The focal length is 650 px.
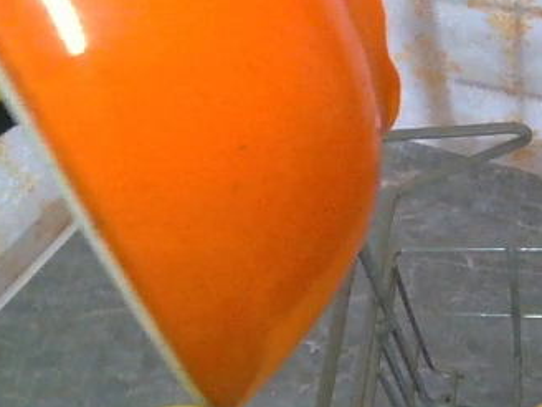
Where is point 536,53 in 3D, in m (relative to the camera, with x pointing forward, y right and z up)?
(0.434, 0.187, 0.106)

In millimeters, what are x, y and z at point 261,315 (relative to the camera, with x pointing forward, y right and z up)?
(85, -1, -14)

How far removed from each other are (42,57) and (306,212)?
3.6 cm

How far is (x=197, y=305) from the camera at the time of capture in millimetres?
77

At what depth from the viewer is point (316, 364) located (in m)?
0.48

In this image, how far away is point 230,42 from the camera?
0.08 metres

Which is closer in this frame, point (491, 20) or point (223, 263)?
point (223, 263)

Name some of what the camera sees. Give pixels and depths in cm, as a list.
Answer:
- orange bowl [197,116]: 7.4 cm

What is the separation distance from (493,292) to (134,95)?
442mm

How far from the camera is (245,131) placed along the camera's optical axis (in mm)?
78

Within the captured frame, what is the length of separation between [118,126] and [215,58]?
0.01 metres

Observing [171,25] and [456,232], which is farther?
[456,232]

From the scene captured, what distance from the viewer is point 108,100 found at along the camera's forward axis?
0.07 meters

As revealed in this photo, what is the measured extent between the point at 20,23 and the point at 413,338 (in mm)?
431

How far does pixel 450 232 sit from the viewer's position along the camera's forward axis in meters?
0.51

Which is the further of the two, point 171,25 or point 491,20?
point 491,20

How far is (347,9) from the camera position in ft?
0.32

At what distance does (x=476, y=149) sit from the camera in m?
0.55
